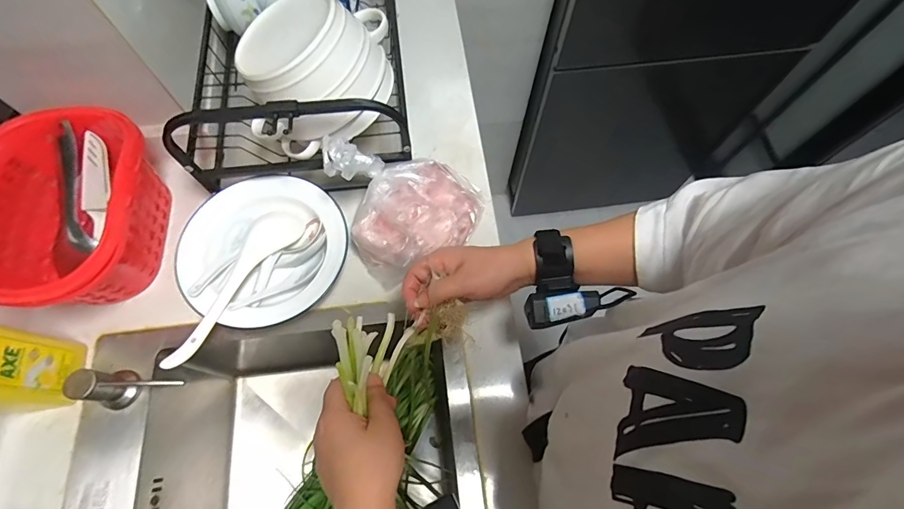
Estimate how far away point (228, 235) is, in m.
0.493
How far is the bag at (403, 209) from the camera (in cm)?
49.3
